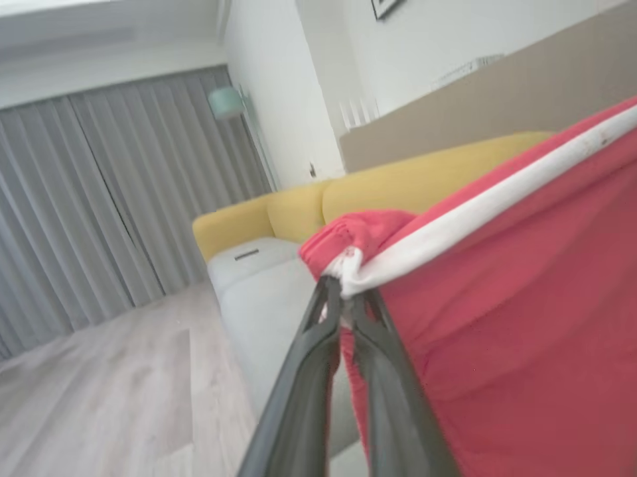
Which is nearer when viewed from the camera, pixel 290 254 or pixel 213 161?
pixel 290 254

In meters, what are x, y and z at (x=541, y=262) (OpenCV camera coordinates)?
(0.089, 0.010, 0.122)

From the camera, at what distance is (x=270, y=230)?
2.865 metres

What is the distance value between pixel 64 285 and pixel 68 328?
408 millimetres

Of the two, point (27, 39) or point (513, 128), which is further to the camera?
point (27, 39)

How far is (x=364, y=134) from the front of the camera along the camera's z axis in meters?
1.668

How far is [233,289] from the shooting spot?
1.480m

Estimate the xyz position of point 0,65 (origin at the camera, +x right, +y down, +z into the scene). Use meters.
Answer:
(-2.653, -1.450, 2.795)

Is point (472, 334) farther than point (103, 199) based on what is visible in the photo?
No

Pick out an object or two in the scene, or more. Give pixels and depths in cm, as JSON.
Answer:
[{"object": "garment", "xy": [516, 317], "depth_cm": 13.2}]

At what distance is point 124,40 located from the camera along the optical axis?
3.065 meters

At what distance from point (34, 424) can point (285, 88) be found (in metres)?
2.411

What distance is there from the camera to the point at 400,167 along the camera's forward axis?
3.571 ft

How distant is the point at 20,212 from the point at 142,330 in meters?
1.647

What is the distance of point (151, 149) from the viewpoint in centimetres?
334.2

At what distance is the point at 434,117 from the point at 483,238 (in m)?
1.218

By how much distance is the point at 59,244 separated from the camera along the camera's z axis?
3081 mm

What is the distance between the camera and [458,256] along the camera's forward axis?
115mm
